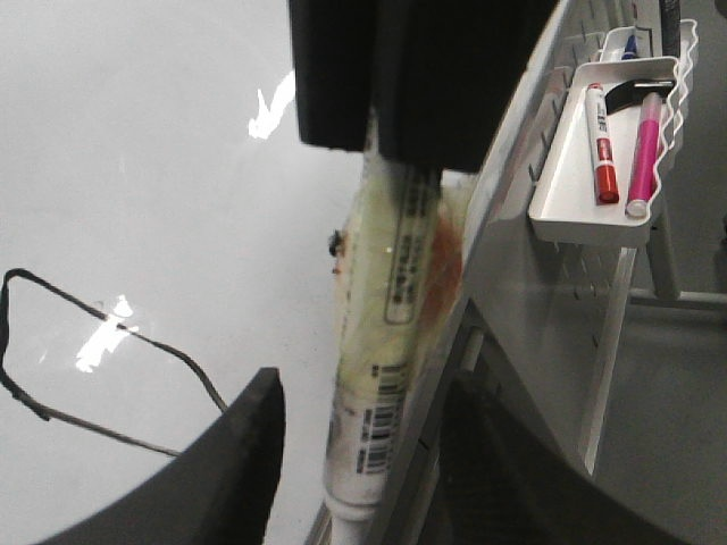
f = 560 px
In this camera frame, is the marker at (392, 340) above or below where the gripper is pointing, i.e. should it move up or down?
Up
